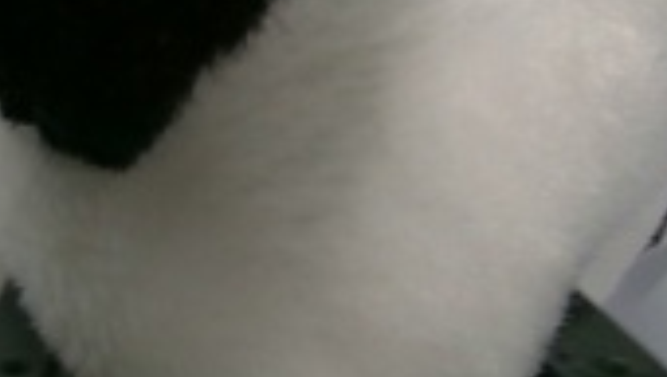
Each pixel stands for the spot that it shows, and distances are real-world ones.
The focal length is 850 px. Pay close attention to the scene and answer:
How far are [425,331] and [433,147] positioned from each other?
0.02 m

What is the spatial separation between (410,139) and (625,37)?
0.102 feet

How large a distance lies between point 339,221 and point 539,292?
0.069 ft

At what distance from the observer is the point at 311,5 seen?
0.284 feet

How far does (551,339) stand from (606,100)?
0.107 ft

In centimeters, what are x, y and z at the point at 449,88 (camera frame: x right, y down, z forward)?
(1.2, -1.0, 9.4)

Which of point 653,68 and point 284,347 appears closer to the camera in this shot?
point 284,347

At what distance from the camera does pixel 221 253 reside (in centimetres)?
9.1

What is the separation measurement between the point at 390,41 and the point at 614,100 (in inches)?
1.21

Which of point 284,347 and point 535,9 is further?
point 535,9

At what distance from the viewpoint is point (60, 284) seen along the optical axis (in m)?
0.08

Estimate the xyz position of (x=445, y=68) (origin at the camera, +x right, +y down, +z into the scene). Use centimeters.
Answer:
(1.1, -1.2, 9.3)

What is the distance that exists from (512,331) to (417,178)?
2.0cm

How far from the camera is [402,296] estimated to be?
3.28 inches

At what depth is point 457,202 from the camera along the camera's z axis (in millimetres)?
94

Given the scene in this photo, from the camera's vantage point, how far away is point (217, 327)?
3.29 inches

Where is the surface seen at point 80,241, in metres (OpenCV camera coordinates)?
(-0.025, 0.005, 0.080)

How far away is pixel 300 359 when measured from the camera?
0.08 metres

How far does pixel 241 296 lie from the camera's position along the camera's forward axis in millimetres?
87

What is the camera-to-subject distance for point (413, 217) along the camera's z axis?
0.304 ft
